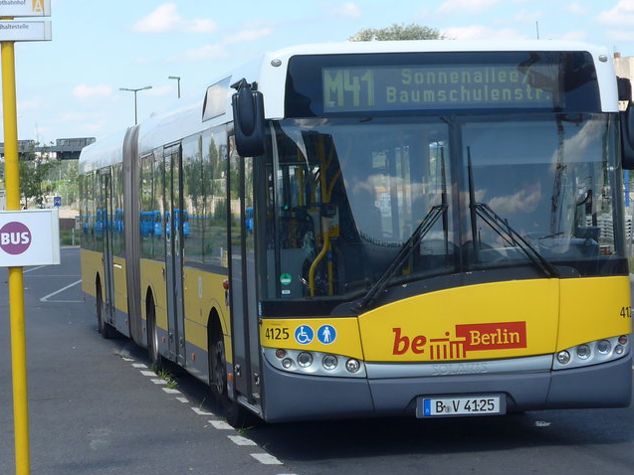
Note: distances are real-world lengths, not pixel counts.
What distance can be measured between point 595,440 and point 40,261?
4.50 meters

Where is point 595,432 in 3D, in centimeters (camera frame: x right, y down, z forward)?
(211, 148, 1099)

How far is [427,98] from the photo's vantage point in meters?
10.0

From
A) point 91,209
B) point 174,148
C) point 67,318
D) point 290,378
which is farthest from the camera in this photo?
point 67,318

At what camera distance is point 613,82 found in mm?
10314

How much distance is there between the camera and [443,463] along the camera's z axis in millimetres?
9752

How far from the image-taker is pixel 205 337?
12397 mm

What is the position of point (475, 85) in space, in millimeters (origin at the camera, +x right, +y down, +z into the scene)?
(1110, -1065, 10107)

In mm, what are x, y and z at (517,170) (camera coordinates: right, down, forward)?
(1382, -465, 9973)

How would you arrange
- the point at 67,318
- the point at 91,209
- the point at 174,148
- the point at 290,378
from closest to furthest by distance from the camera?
the point at 290,378
the point at 174,148
the point at 91,209
the point at 67,318

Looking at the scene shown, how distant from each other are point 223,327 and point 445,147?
265cm

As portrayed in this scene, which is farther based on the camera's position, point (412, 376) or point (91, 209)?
point (91, 209)

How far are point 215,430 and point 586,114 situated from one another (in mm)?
3827

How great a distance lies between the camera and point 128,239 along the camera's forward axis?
17460 millimetres

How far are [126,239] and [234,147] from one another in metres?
7.02

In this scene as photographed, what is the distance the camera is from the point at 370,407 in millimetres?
9786

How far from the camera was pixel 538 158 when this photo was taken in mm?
10020

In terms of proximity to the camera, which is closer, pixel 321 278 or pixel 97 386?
pixel 321 278

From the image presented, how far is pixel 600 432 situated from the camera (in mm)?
10971

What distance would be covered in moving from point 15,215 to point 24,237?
0.14 metres

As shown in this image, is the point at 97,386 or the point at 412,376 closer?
the point at 412,376

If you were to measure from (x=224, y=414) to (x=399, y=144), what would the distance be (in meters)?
3.18

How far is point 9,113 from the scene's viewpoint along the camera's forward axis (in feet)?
28.2
